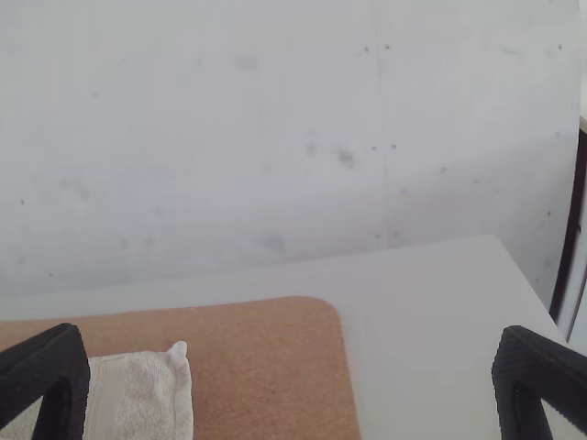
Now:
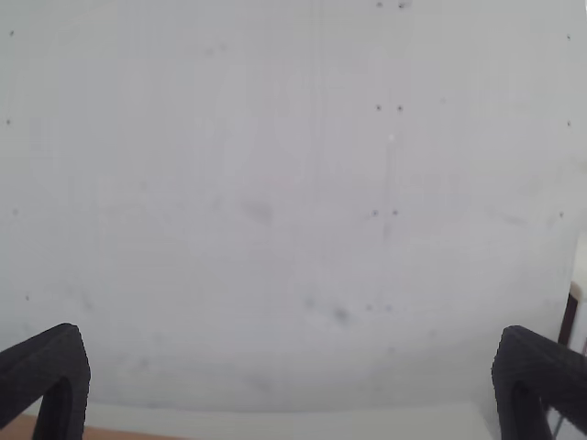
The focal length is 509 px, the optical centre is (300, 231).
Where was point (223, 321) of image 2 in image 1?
[223, 182]
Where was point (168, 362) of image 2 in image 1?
[173, 237]
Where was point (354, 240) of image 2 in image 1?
[348, 79]
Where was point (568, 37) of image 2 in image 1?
out of view
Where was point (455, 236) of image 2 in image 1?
[452, 68]
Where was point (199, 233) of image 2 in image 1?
[186, 95]
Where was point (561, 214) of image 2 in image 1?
[559, 47]
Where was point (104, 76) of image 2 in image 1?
out of view
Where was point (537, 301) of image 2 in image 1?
[547, 135]
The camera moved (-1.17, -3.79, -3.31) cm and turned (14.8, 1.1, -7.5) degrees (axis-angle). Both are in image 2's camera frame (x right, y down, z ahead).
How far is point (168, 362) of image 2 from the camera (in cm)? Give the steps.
Match in image 1: (173, 237)
Lens distortion: too large to triangulate
Estimated depth ≈ 82.1 cm
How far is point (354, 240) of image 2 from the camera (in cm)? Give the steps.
Match in image 1: (348, 79)
Lens distortion: too large to triangulate
Estimated depth ≈ 77.9 cm
